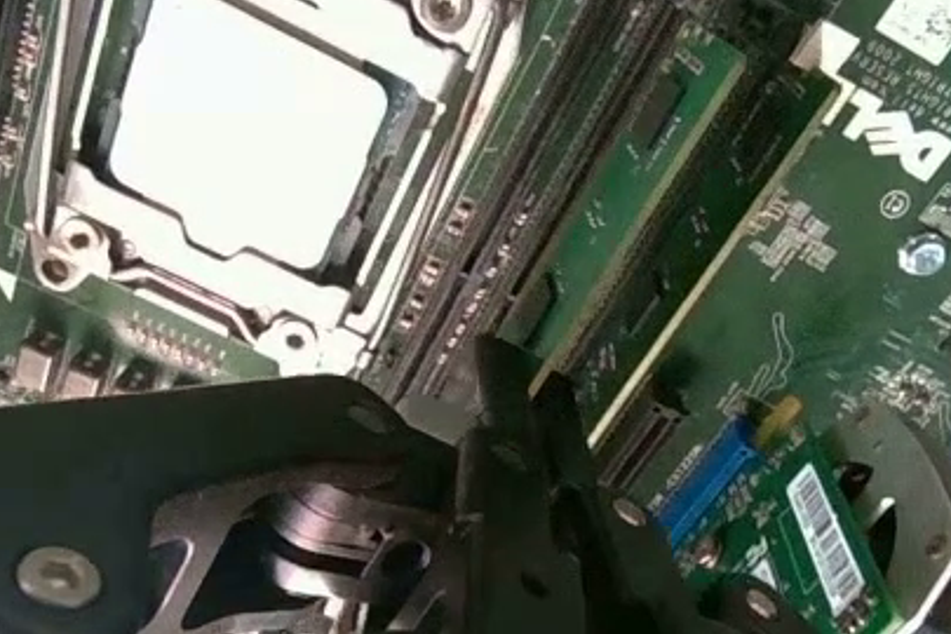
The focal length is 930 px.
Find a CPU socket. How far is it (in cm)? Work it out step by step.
Location: (297, 64)
Edge pixels: (89, 43), (463, 162)
Size in the image = √((463 - 89)² + (162 - 43)²) = 392 px
Actual size ≈ 6.9 cm
Depth = focal length · actual size / size in the image = 930 · 6.9 / 392 = 16.4 cm
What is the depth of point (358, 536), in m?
0.114
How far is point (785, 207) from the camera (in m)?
0.170
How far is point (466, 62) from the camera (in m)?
0.158
